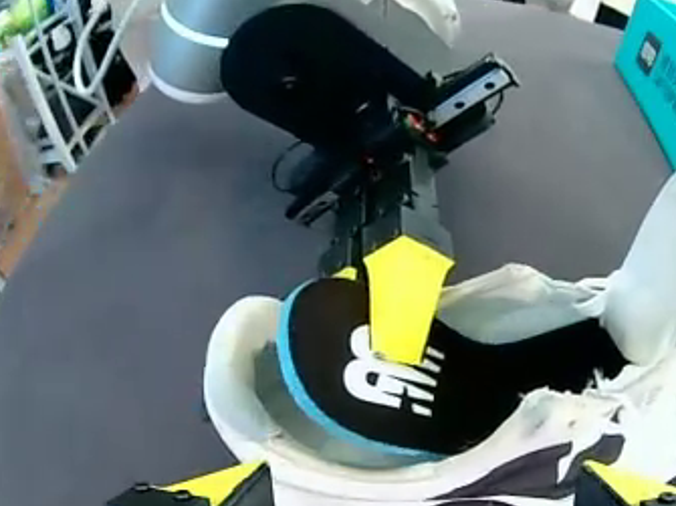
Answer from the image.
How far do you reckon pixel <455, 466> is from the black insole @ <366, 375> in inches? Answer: 1.6 inches
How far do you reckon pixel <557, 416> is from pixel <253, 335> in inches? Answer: 4.0 inches
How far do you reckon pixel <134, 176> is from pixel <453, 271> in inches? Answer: 12.2 inches
